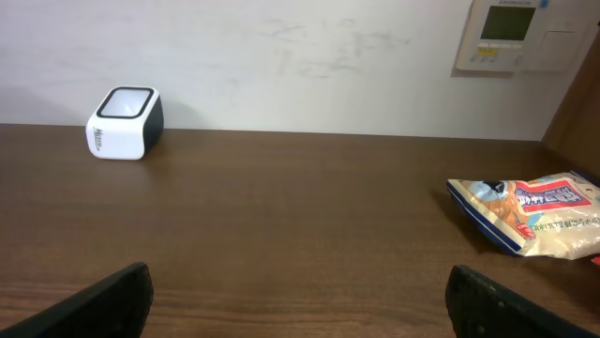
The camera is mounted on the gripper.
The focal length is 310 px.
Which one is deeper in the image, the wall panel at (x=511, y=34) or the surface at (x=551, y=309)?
The wall panel at (x=511, y=34), I'd say.

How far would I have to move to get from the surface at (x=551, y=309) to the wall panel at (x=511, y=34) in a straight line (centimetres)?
It's about 50.0 cm.

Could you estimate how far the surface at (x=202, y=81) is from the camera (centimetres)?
I'd say 58.3 cm.

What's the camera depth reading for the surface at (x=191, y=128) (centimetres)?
Depth: 62.8 cm.

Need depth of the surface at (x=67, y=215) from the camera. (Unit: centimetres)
37.3 cm or so.

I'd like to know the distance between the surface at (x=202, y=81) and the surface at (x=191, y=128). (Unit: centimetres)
I get 10.2 cm.

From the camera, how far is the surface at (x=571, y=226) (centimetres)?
Roughly 35.5 cm.

